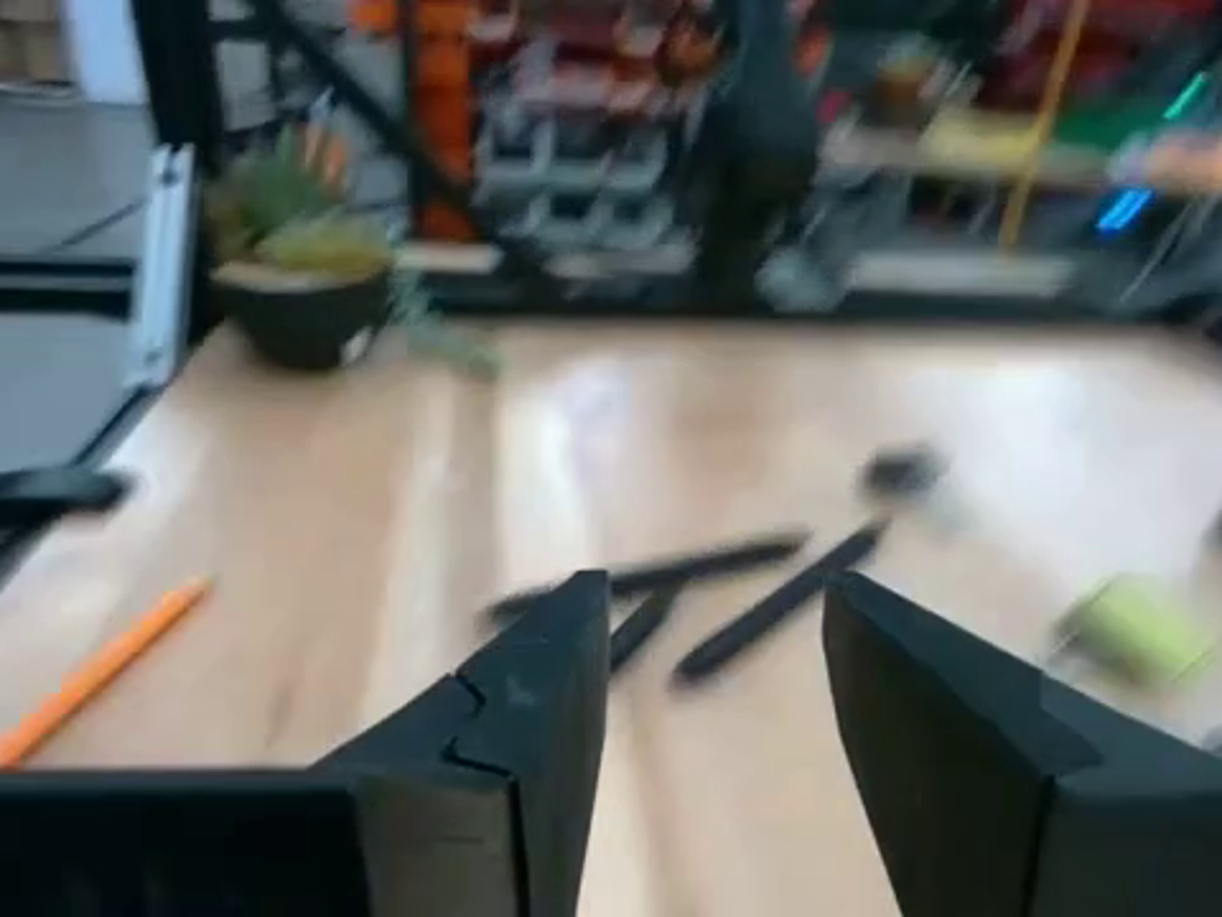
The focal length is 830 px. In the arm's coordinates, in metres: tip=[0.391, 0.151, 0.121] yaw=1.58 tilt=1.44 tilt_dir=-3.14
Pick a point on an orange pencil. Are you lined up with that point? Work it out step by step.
Orange pencil: at (90, 678)
Spot straight below the gripper: below the picture
Gap right in the picture ~ -0.180 m
Gap up in the picture ~ 0.111 m
Picture right, in the arm's axes = (cos(yaw), sin(yaw)) = (cos(1.58), sin(1.58)) = (-0.009, 1.000)
Picture up, in the arm's axes = (-sin(yaw), cos(yaw)) = (-1.000, -0.009)
Move = gap right * picture right + gap up * picture up = -0.180 * (-0.009, 1.000) + 0.111 * (-1.000, -0.009) = (-0.109, -0.181) m
New position = tip + move = (0.391, 0.151) + (-0.109, -0.181) = (0.282, -0.030) m
Length of the move = sqrt((-0.109)**2 + (-0.181)**2) = 0.211 m
Lined up (within 0.02 m)? 0.211 >= 0.02, so no
